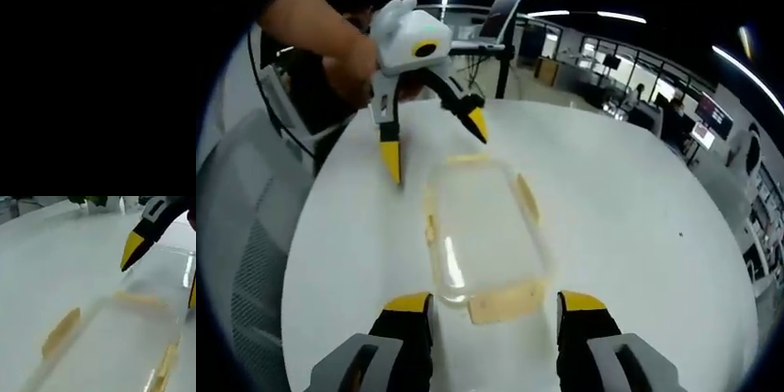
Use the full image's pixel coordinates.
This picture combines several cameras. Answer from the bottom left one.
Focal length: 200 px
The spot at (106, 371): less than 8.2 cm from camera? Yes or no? No
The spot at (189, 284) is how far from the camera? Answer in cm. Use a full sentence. The camera sees the spot at (189, 284) at a depth of 27.9 cm.
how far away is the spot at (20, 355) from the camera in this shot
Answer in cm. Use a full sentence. The spot at (20, 355) lies at roughly 19.6 cm from the camera.
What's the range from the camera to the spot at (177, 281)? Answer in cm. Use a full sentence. The camera is separated from the spot at (177, 281) by 28.6 cm.
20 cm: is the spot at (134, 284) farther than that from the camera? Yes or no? Yes
